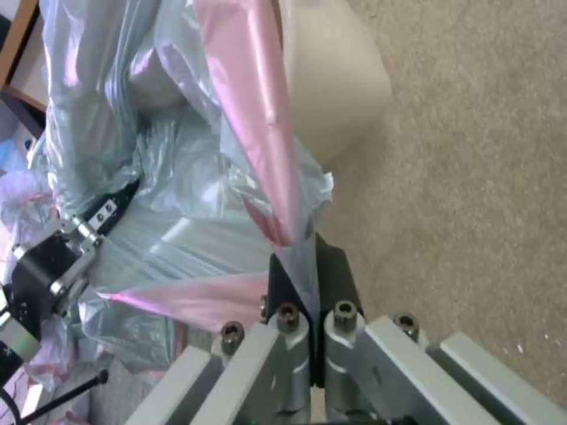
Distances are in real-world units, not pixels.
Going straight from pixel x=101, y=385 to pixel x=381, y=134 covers 975 mm.
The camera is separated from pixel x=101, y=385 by 884 mm.
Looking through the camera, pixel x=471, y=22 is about 480 mm away.
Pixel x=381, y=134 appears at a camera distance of 530 mm.
